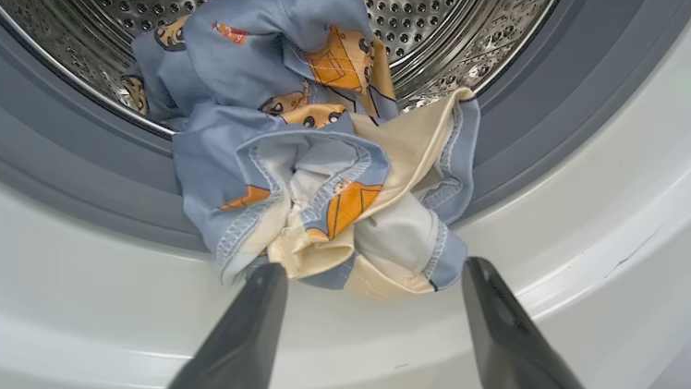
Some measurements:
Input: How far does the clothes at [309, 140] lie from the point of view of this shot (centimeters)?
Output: ~17.3cm
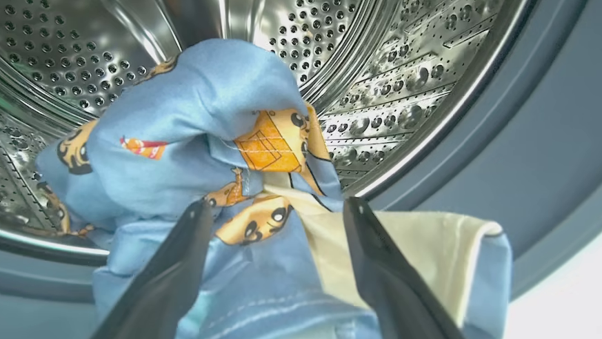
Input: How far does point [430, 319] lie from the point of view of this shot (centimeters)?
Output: ~6.5cm
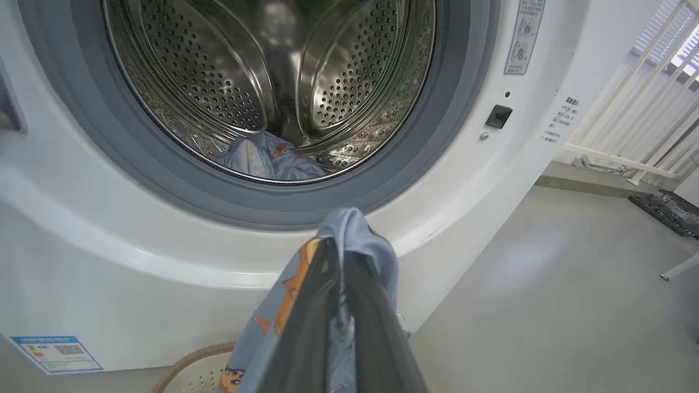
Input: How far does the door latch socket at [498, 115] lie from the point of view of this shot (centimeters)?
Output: ~25.6cm
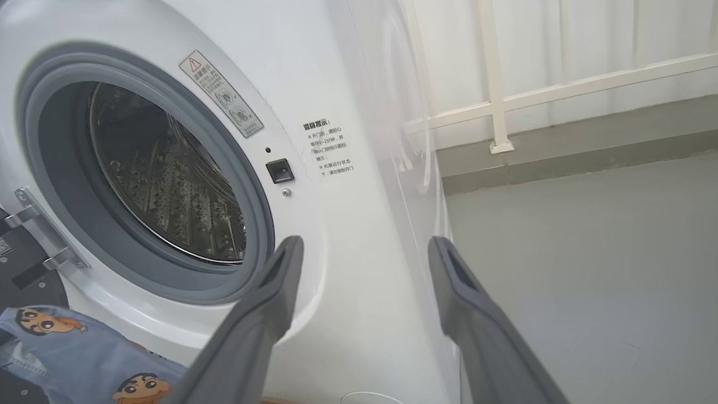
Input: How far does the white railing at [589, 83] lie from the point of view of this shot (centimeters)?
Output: ~81.4cm
